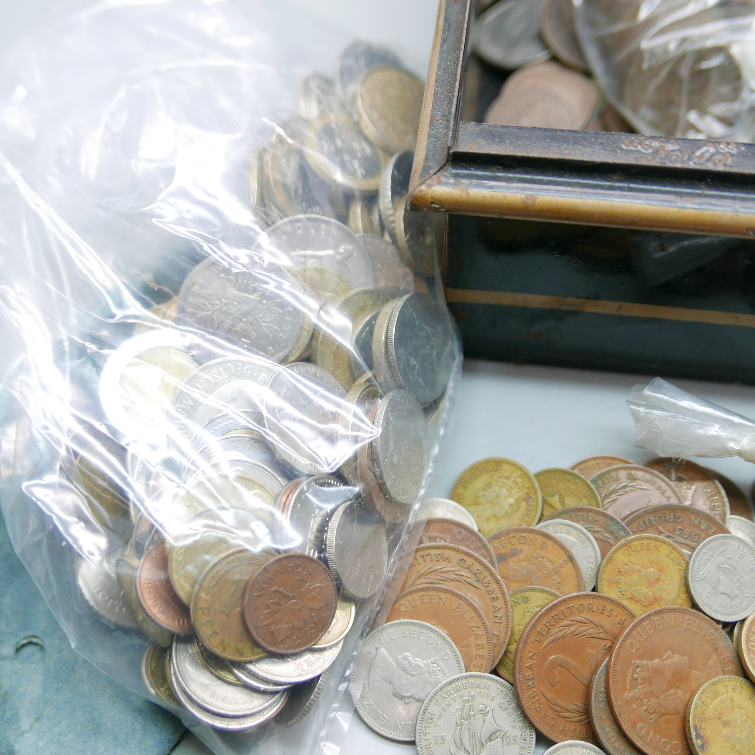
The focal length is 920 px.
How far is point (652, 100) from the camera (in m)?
0.24
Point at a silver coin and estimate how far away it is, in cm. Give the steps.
Location: (243, 306)
Endpoints: (181, 289), (300, 322)
Apparent span = sqrt((300 - 181)**2 + (322 - 289)**2) = 123 px
Real span ~ 2.6 cm
Distance from the camera = focal length * real span / apparent span = 920 * 2.6 / 123 = 19.4 cm
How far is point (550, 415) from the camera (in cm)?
23.6
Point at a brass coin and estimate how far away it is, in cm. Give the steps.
Location: (498, 494)
Endpoints: (455, 482), (542, 509)
Apparent span = sqrt((542 - 455)**2 + (509 - 482)**2) = 91 px
Real span ~ 2.1 cm
Distance from the camera = focal length * real span / apparent span = 920 * 2.1 / 91 = 21.2 cm
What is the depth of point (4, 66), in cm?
22.2
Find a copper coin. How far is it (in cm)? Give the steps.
Location: (565, 661)
Endpoints: (541, 731), (591, 593)
Apparent span = sqrt((591 - 541)**2 + (731 - 593)**2) = 147 px
Real span ~ 3.0 cm
Distance from the camera = focal length * real span / apparent span = 920 * 3.0 / 147 = 18.8 cm
